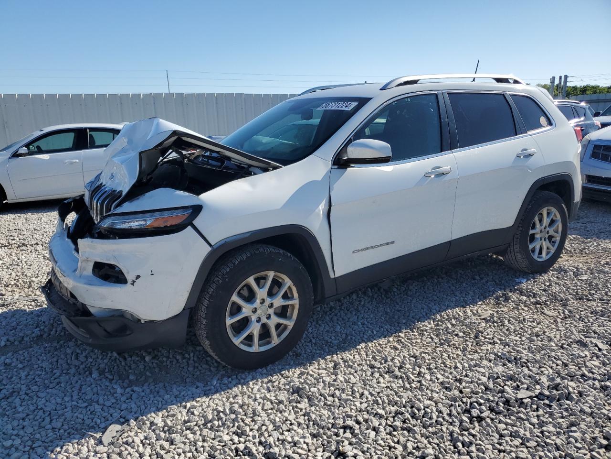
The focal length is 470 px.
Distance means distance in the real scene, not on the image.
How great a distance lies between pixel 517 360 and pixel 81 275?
2848 millimetres

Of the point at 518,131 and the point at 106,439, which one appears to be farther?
the point at 518,131

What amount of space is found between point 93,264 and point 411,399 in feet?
6.71

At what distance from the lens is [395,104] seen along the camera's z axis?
3.62 m

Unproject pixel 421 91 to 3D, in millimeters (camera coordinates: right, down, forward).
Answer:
(931, -1103, 3742)

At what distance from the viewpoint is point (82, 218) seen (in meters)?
3.52

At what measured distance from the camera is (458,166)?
3771mm

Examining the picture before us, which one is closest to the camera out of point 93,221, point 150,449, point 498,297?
point 150,449

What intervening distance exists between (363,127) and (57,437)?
8.84 feet

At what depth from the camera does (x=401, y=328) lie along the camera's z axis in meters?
3.66

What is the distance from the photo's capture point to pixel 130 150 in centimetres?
316

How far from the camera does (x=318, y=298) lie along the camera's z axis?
10.8ft

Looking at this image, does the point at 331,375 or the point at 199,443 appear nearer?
the point at 199,443

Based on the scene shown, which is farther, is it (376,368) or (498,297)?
(498,297)

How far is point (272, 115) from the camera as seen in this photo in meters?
4.21

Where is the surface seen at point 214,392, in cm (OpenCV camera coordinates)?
(-56, 100, 287)

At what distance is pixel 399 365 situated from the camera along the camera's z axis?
3.11 m

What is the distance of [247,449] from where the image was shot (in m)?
2.38

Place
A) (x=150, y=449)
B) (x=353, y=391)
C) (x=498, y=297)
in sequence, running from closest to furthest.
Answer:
1. (x=150, y=449)
2. (x=353, y=391)
3. (x=498, y=297)

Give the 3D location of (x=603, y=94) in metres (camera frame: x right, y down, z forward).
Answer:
(15.30, -6.93, 24.03)

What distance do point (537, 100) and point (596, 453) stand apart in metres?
3.35

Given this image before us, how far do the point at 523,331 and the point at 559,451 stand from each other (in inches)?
51.8

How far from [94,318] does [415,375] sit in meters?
1.99
